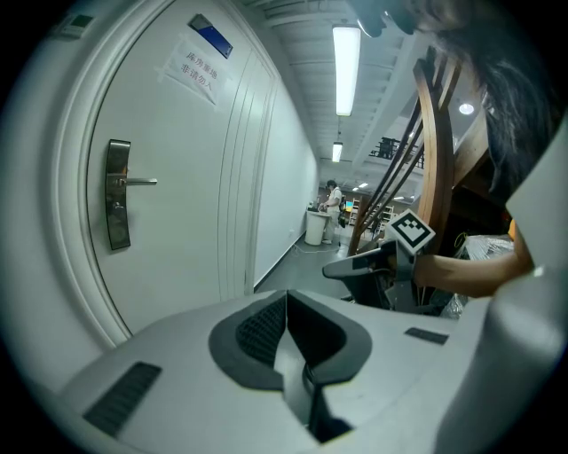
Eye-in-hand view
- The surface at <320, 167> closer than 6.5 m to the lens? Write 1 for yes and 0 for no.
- 1
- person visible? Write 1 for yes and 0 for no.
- 1
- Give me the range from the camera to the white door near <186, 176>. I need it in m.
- 0.45 m
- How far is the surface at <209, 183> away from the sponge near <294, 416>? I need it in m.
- not found
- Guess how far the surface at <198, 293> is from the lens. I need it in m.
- 0.60 m
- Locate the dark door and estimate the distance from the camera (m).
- no dark door in view
